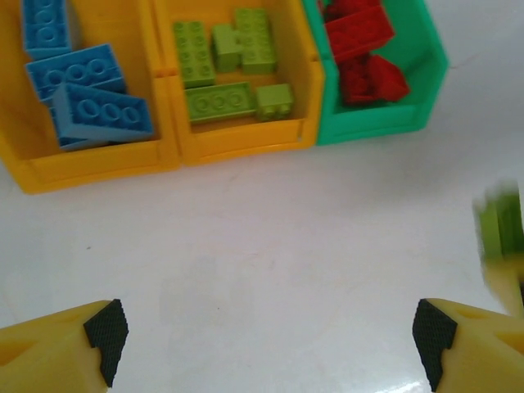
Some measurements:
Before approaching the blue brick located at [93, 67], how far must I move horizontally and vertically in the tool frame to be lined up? left: 5.4 in / up: 2.1 in
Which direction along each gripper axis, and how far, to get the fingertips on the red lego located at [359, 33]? right: 3.4 in / up: 3.1 in / forward: 10.6 in
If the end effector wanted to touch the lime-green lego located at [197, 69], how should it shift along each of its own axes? left: 2.5 in / up: 1.9 in / forward: 9.8 in
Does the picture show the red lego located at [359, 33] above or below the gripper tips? above
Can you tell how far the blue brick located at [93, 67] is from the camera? approx. 10.0 in
